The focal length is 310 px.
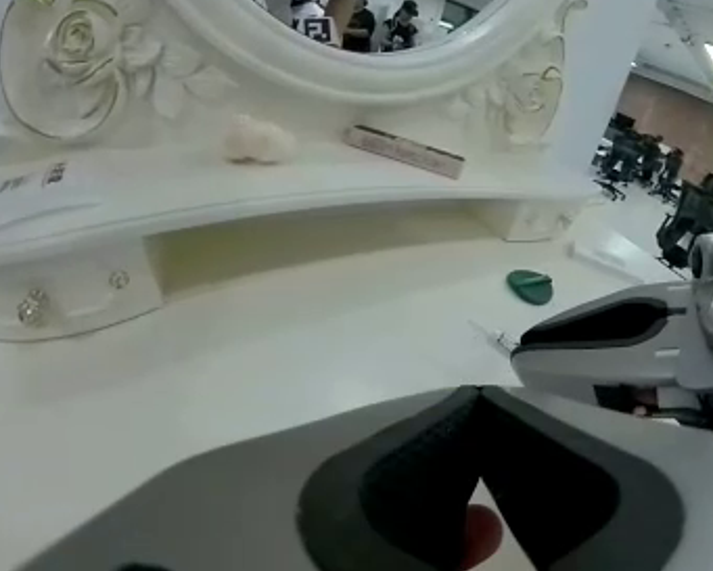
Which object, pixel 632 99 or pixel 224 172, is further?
pixel 632 99

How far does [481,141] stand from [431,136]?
0.087 metres

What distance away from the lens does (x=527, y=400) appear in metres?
0.089

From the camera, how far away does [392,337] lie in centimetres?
26.3

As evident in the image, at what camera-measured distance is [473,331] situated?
0.270 metres

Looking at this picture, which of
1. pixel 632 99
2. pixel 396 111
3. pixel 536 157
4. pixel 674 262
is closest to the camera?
pixel 396 111

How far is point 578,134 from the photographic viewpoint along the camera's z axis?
1.600 ft

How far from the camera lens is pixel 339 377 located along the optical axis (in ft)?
0.768

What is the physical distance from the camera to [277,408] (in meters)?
0.214

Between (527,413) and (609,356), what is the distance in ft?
0.255

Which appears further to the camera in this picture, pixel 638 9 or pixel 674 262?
pixel 674 262

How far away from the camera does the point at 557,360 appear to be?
14.3 centimetres

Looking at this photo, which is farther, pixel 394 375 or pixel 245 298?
pixel 245 298

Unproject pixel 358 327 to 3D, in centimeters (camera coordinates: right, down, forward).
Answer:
(0.1, 3.4, 27.0)

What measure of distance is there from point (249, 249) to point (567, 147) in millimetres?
598

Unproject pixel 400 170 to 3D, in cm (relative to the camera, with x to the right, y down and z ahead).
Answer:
(3.9, -11.3, 29.9)

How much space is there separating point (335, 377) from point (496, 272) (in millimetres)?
215

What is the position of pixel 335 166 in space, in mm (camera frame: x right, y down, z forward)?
(-23, -108, 287)

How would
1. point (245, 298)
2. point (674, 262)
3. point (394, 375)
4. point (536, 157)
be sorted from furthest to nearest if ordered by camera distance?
point (674, 262) → point (536, 157) → point (245, 298) → point (394, 375)

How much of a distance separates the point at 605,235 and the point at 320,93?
513 millimetres

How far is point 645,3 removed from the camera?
299mm

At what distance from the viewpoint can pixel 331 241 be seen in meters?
0.356

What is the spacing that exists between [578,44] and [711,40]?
4.529 metres
